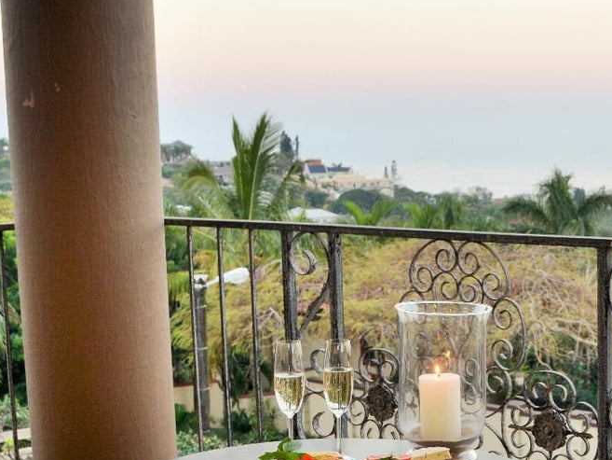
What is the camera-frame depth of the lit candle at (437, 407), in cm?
182.2
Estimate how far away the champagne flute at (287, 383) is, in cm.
186.7
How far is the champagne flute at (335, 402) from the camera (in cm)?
186.5
